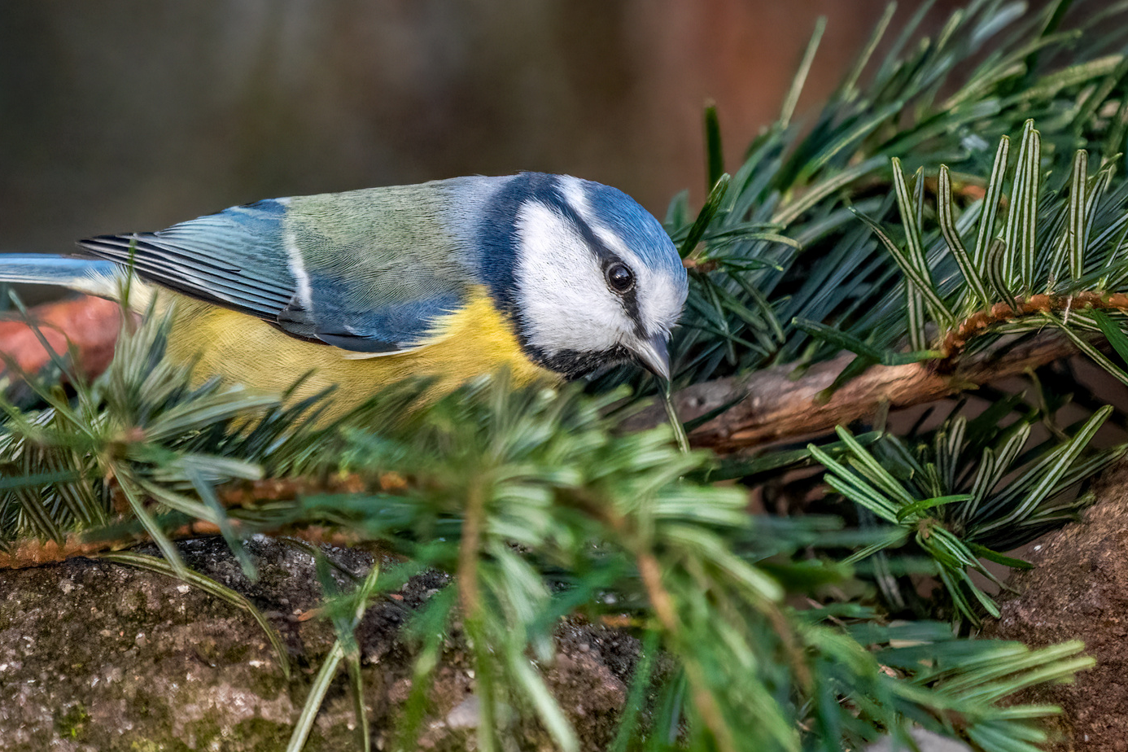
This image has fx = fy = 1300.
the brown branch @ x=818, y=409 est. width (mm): 8
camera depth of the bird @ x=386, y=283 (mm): 209
